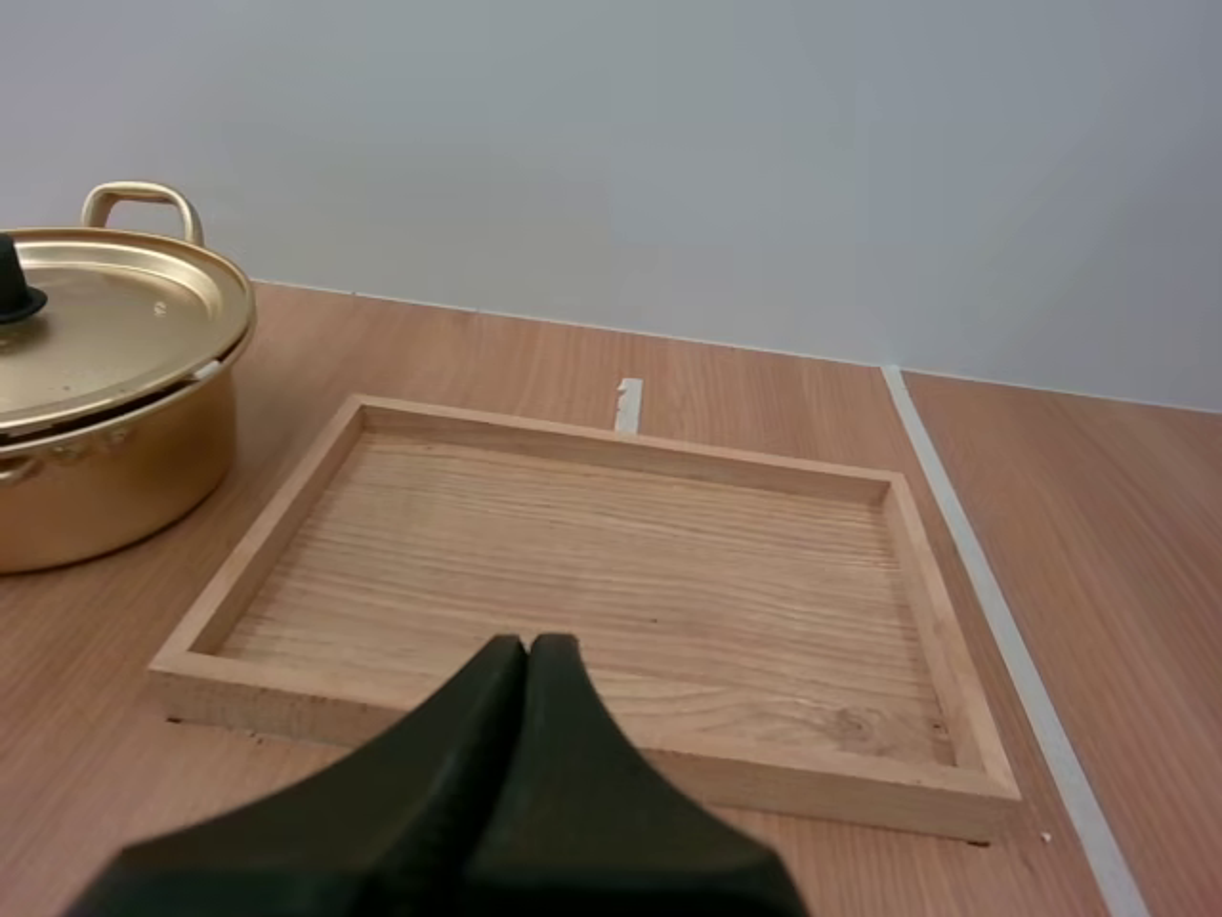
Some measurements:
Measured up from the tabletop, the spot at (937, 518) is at 0.0 centimetres.
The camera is 21.7 centimetres above the tabletop.
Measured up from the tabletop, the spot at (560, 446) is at 1.6 centimetres.
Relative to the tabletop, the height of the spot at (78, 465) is 5.2 centimetres.
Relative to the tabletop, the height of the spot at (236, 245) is 2.3 centimetres.
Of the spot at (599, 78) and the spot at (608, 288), the spot at (599, 78) is higher.
